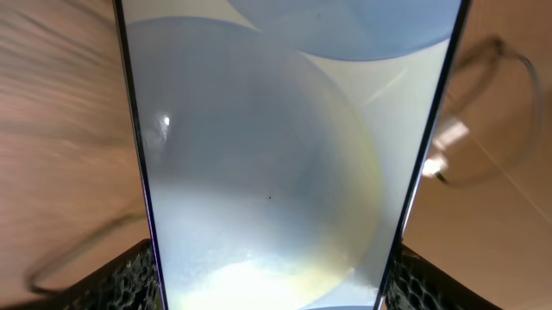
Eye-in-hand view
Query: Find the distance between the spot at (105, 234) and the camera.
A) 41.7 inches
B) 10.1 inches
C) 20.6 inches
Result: B)
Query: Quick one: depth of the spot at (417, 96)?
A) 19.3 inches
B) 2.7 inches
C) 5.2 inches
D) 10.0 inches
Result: B)
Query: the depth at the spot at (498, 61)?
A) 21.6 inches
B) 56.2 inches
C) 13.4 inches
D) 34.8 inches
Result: C)
